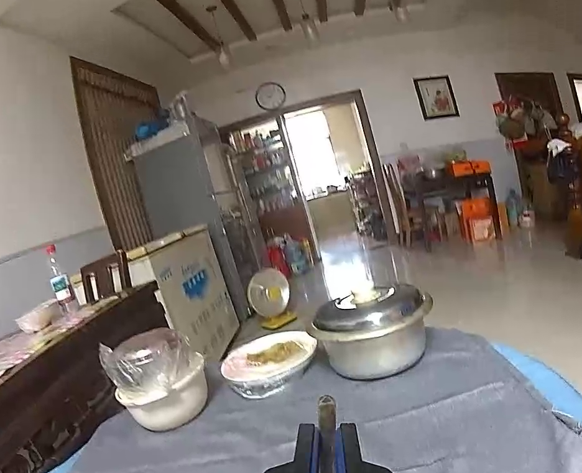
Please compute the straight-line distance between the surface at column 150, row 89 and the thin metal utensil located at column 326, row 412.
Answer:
447 cm
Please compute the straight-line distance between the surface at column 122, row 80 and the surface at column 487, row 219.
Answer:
404 cm
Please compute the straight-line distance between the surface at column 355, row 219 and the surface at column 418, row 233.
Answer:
94 cm
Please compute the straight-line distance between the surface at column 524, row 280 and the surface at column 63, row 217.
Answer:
318 cm
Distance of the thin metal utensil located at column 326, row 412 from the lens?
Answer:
12 cm
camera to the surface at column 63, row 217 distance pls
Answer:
214 cm
